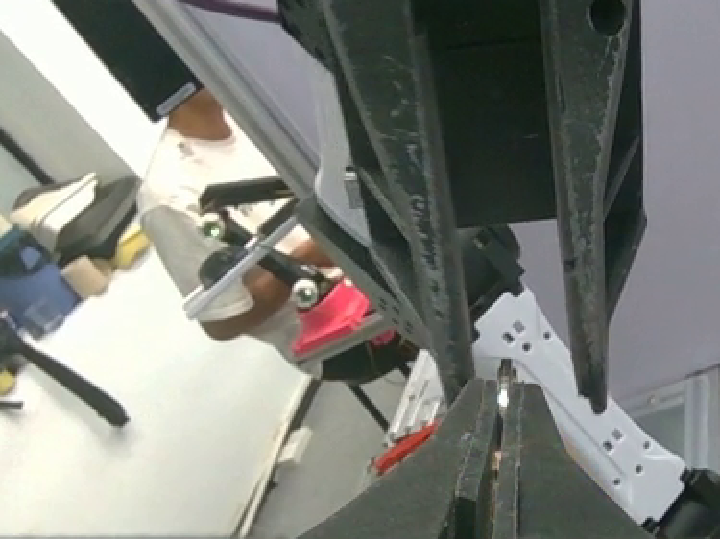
which of the spot at pixel (657, 421) and the spot at pixel (10, 470) does the camera see from farther away
The spot at pixel (10, 470).
From the spot at pixel (14, 102), how far is the spot at pixel (429, 233)? Answer in metres.
3.40 meters.
Depth reading at the spot at pixel (680, 206)? Answer in metres.
0.76 meters.
Compare the depth of the spot at pixel (429, 233) and the spot at pixel (14, 102). Which is farther?
The spot at pixel (14, 102).
Measure the spot at pixel (680, 206) to the spot at pixel (657, 421), straight line. Answer in metres.
0.24 meters.
Check which of the spot at pixel (35, 403) and the spot at pixel (137, 265) is farther from the camera.
The spot at pixel (137, 265).
